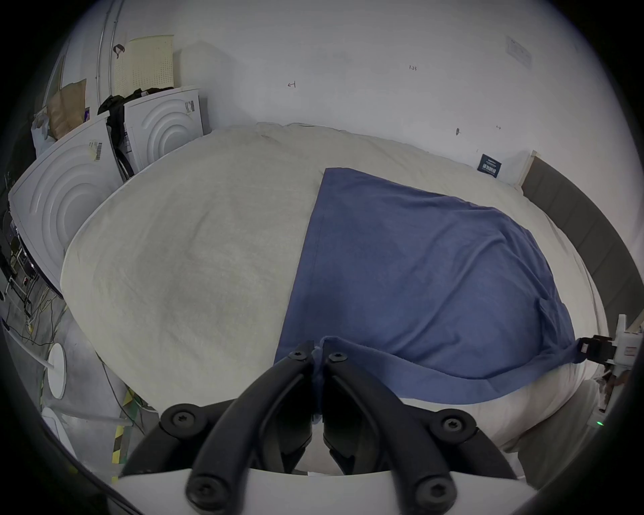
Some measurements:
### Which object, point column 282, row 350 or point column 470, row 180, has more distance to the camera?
Point column 470, row 180.

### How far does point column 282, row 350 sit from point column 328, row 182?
Approximately 30.8 cm.

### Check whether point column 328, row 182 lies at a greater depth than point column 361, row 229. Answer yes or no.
Yes.

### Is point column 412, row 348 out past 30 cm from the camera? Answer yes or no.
No.

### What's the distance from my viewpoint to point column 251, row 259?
Approximately 23.5 cm.

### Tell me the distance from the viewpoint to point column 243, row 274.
Approximately 21.8 cm.

